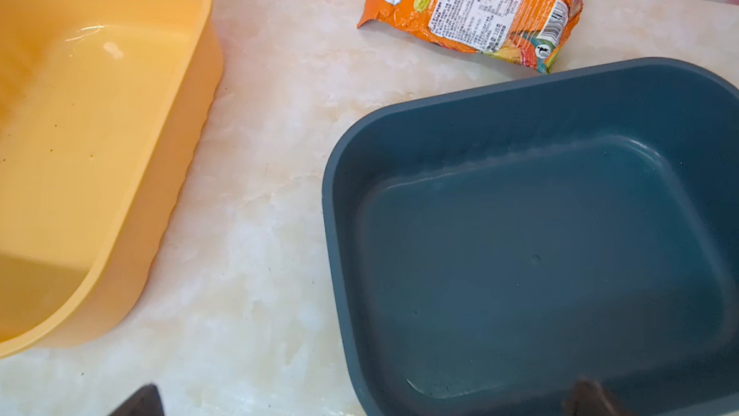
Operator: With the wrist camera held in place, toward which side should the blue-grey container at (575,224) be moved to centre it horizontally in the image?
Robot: left
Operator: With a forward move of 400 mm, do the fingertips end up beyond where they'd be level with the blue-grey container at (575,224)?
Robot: yes
